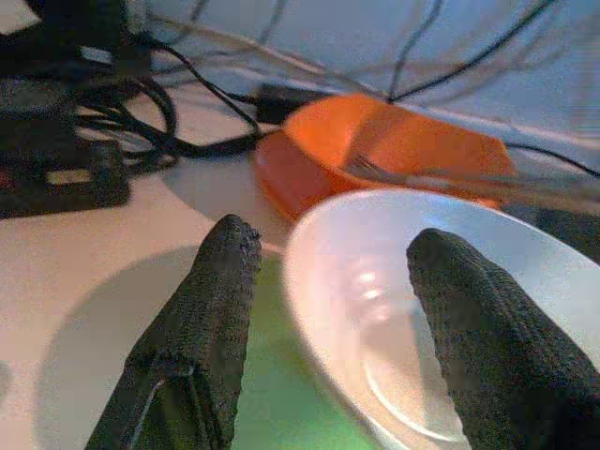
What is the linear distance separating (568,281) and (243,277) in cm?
19.3

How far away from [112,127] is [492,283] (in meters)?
0.377

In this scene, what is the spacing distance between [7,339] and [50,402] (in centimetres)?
4.7

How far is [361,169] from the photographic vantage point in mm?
373

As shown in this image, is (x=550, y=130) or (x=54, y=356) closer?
(x=54, y=356)

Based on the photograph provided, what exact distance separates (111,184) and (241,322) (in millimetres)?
247

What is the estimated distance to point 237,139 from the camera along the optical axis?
39.8 centimetres

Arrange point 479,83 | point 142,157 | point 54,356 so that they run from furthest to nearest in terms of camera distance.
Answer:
point 479,83
point 142,157
point 54,356

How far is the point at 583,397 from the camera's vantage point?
5.4cm

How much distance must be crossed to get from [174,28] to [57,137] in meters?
0.283

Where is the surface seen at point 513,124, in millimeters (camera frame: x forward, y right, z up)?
(478, 265, 134)

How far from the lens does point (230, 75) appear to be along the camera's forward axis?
1.581 feet

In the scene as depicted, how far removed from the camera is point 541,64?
1.405ft

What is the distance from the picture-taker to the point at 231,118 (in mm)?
450

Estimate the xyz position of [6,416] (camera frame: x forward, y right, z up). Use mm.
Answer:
(167, -132, -82)

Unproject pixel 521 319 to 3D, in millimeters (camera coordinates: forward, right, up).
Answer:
(65, 37, -15)

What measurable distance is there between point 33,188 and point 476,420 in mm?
296

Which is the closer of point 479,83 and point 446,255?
point 446,255

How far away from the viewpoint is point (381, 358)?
20.2 centimetres

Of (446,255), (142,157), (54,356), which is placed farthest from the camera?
(142,157)

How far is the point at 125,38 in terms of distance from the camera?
0.405 metres

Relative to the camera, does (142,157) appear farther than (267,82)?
No

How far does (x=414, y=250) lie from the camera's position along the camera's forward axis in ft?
0.339
